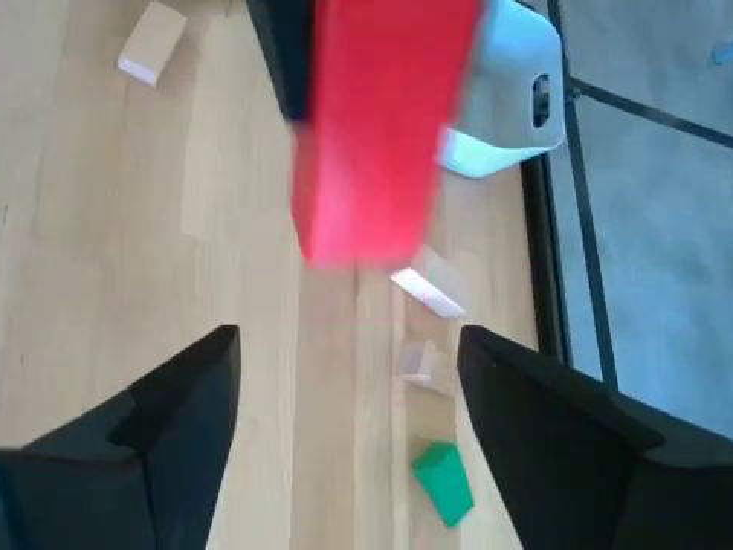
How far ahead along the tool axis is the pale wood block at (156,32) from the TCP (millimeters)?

324

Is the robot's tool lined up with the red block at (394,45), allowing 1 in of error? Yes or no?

no

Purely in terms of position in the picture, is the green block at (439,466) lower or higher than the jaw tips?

lower

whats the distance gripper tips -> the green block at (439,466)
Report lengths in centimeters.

29.8

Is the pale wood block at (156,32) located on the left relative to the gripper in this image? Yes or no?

yes

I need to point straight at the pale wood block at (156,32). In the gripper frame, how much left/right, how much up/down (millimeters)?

122 to the left, 95 up

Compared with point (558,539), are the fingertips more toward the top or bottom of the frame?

top

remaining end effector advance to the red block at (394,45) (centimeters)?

1.2

